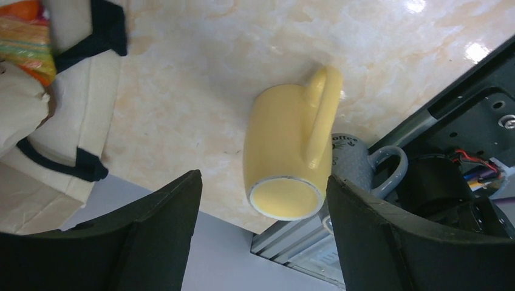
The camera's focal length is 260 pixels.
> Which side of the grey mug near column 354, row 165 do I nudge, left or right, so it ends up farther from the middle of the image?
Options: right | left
left
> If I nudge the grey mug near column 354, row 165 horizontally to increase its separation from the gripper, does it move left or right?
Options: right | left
right
